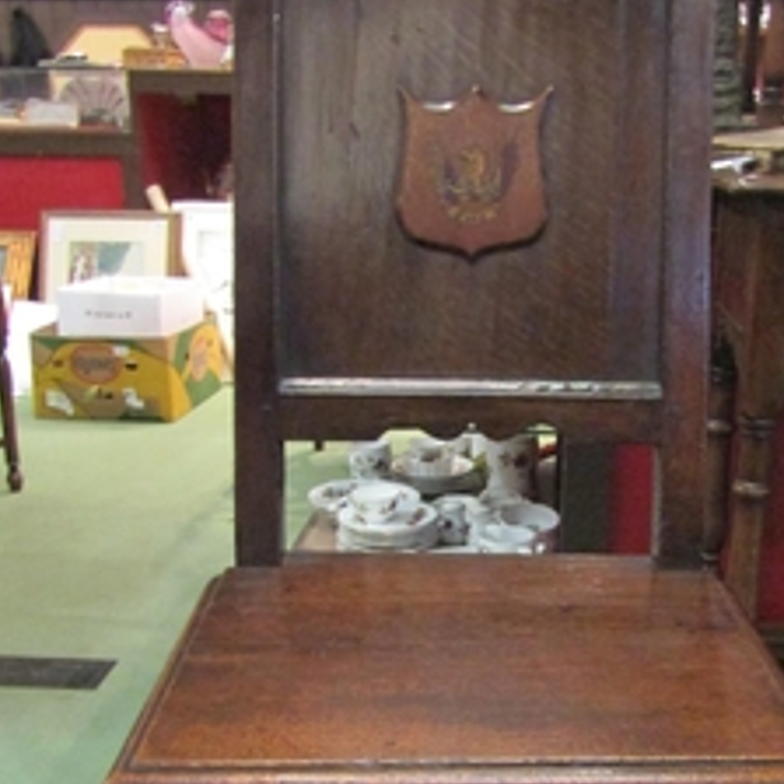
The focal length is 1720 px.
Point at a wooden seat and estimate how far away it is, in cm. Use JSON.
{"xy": [495, 313], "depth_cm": 134.6}
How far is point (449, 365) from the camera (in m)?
1.351
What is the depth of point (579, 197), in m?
1.335
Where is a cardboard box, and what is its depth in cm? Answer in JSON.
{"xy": [120, 376], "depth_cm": 380.0}
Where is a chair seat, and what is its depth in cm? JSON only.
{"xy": [470, 687], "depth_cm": 111.7}
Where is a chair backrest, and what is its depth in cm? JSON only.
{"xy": [470, 166], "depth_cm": 132.3}
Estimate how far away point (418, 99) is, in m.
1.319
